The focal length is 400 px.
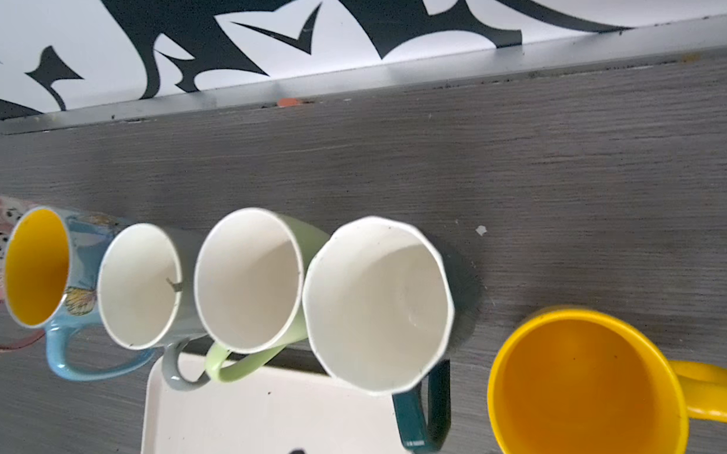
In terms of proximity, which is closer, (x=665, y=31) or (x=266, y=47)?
(x=665, y=31)

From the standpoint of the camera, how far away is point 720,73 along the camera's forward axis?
0.244m

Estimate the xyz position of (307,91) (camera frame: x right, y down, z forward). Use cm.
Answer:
(-5.3, -12.2, 39.9)

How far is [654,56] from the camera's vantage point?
26.8 centimetres

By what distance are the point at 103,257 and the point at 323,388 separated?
189 millimetres

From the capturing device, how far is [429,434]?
0.193m

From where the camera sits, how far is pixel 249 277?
0.908 ft

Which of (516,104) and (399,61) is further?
(399,61)

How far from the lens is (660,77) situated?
0.849 feet

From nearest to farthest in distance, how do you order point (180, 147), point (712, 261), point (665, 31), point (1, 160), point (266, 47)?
1. point (712, 261)
2. point (665, 31)
3. point (266, 47)
4. point (180, 147)
5. point (1, 160)

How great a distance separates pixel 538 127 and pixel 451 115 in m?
0.068

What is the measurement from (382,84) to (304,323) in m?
0.222

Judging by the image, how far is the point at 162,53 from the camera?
40.3 cm

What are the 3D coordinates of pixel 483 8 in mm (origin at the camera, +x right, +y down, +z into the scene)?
(89, -149, 290)

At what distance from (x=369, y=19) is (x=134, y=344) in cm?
28.1

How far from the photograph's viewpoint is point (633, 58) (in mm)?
274

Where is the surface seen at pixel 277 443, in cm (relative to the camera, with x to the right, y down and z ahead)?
(-7.3, 17.4, 33.9)

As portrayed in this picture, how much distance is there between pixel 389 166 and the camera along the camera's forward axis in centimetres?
33.6

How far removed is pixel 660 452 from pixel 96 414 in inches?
20.03

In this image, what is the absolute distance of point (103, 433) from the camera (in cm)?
43.2

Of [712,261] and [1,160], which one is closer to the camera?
[712,261]

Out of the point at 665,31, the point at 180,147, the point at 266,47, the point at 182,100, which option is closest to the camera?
the point at 665,31

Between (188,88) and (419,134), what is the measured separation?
0.926 feet
